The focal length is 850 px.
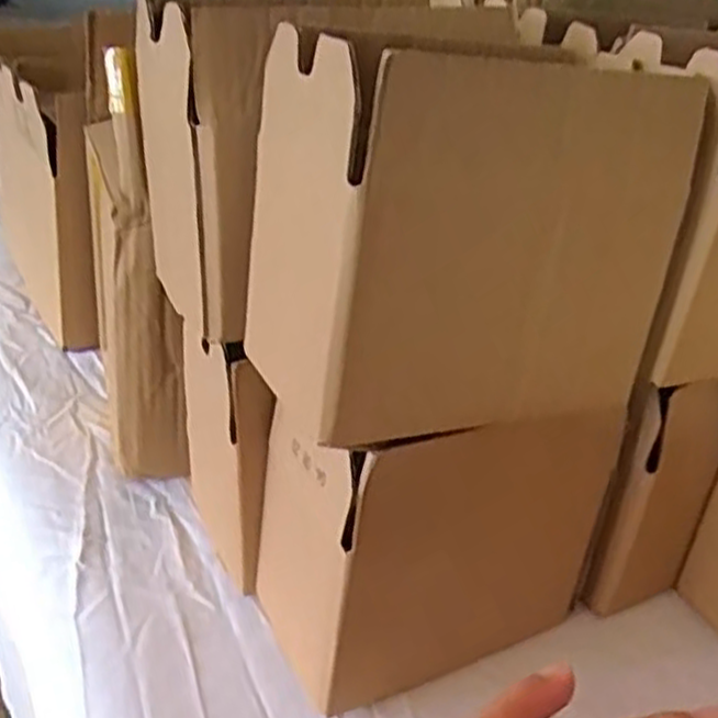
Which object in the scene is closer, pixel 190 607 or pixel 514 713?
pixel 514 713

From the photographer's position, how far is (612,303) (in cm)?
39.3

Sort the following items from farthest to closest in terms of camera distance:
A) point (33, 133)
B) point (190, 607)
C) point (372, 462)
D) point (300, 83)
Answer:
point (33, 133) → point (190, 607) → point (372, 462) → point (300, 83)

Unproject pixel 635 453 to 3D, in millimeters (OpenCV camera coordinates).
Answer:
(153, 52, 470)

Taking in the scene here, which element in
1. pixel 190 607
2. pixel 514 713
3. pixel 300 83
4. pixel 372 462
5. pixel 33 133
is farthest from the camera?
pixel 33 133

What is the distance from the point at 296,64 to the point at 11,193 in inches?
32.25

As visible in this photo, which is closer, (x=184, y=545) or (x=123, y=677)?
(x=123, y=677)

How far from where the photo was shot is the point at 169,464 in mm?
604

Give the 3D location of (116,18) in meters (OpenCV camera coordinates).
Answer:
(-0.166, -0.233, 0.575)

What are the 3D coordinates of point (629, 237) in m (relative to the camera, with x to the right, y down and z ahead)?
(0.121, -0.054, 0.378)

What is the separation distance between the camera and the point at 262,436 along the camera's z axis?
0.465 meters

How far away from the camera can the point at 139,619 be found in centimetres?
50.1

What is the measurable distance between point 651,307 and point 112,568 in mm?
356

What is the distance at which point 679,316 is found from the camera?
425 millimetres

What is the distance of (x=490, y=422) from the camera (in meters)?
0.396

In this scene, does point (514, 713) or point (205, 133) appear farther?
point (205, 133)

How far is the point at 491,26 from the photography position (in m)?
0.429

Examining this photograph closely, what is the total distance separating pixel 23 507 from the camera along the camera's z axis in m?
0.575

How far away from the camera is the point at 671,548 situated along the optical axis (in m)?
0.535

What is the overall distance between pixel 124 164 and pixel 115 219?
0.117 ft

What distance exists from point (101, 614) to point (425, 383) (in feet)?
0.857

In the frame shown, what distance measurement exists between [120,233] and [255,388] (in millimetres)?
148

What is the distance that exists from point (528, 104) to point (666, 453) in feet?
0.815
